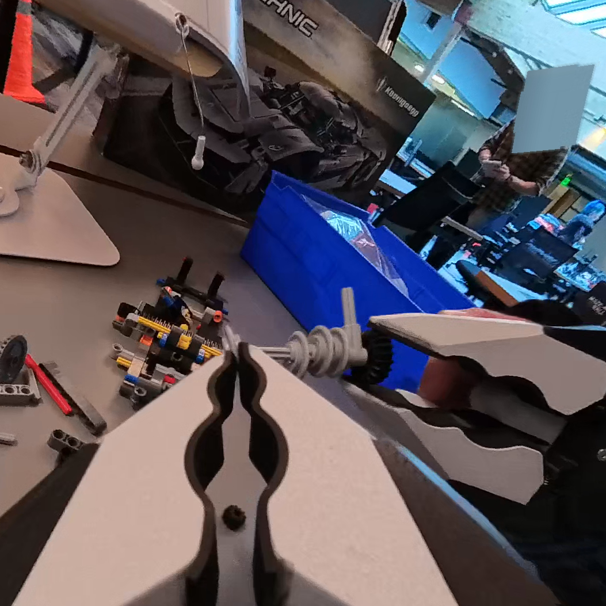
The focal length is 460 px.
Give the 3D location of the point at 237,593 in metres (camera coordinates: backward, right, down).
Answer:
(-0.207, -0.034, 0.147)

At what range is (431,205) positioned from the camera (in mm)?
2630

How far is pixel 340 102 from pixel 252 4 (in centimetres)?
16.0

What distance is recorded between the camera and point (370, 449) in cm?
9.1

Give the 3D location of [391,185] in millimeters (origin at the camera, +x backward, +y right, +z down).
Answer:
(-3094, 473, -637)

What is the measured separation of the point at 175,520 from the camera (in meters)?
0.069

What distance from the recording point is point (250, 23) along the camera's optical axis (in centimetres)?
60.1

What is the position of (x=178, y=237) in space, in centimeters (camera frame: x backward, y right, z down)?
(-53.7, -14.8, -6.8)

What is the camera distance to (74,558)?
6.0 centimetres

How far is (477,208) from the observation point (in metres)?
4.028

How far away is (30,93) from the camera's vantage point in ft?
9.265

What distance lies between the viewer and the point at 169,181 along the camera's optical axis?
655mm

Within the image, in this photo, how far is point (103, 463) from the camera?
8.0 cm
